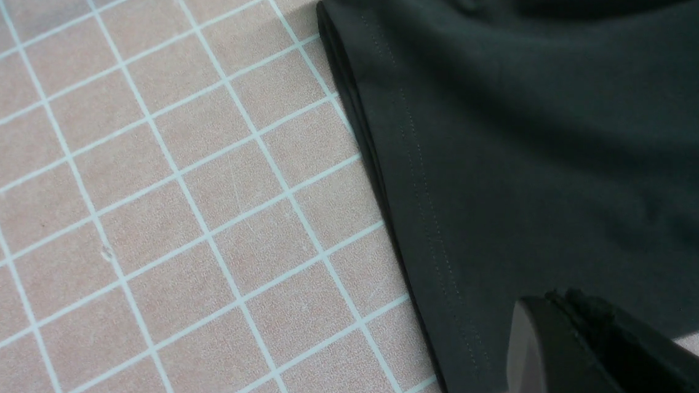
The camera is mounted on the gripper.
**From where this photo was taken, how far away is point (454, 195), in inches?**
11

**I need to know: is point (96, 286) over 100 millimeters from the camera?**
Yep.

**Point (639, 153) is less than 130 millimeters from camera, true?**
Nope.

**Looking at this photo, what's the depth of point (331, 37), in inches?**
13

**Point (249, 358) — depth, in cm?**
27

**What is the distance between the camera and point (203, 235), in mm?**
291

